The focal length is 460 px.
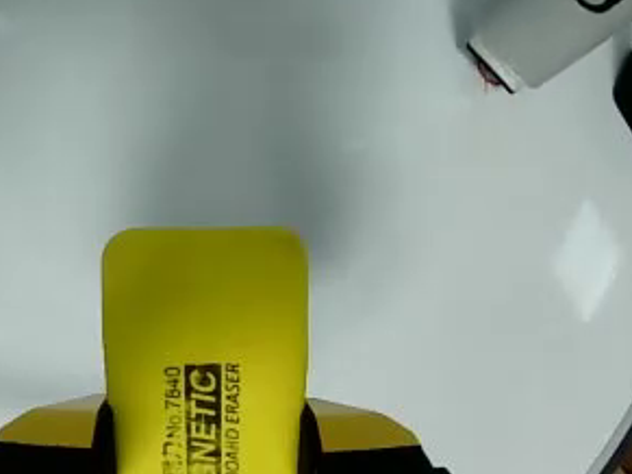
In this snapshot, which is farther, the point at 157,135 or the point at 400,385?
the point at 400,385

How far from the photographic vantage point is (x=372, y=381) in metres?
0.214

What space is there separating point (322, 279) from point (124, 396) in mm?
130

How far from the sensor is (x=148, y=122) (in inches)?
7.51

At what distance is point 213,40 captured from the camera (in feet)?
0.656

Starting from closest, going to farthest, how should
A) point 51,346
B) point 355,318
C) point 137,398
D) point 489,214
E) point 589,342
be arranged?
point 137,398 → point 51,346 → point 355,318 → point 489,214 → point 589,342

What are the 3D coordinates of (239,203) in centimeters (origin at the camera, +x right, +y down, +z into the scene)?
(-3.4, -1.5, 20.0)

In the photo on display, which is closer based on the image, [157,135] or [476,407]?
[157,135]

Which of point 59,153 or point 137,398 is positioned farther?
point 59,153

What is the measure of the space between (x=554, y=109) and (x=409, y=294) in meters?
0.153

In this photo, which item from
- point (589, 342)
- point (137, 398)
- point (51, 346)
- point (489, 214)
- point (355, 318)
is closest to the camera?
point (137, 398)

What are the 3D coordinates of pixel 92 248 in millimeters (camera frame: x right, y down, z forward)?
(-97, 6, 182)

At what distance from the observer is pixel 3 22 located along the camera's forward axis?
0.563ft

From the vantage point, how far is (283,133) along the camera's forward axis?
8.14 inches

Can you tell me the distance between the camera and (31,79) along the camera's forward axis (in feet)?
0.577

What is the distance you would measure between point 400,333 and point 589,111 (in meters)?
0.199

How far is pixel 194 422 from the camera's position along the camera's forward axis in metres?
0.091

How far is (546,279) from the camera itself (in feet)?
0.804

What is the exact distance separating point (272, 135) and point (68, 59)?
105 mm

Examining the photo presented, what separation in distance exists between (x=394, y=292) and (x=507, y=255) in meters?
0.072

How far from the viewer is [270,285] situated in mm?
99

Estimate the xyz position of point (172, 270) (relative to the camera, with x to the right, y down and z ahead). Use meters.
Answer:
(-0.030, 0.007, 0.094)

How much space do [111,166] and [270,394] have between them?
13.7 cm
